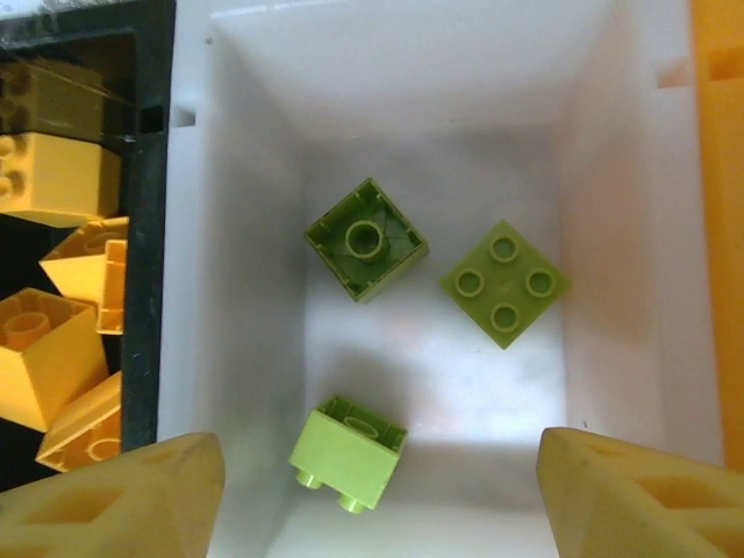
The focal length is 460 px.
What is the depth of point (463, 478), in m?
0.166
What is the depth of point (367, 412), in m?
0.172
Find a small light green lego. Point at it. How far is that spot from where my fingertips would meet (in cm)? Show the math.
Where the fingertips would meet: at (381, 451), depth ≈ 9.3 cm
Small light green lego: at (347, 450), depth ≈ 14.2 cm
Forward = object depth − fingertip depth = 14.2 − 9.3 = 4.9 cm
Right of the fingertips ≈ -1.0 cm
Down from the fingertips ≈ 1.8 cm
Total distance = √(forward² + right² + down²) = √(4.9² + (-1.0)² + 1.8²) = 5.3 cm
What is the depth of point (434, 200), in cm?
17.7
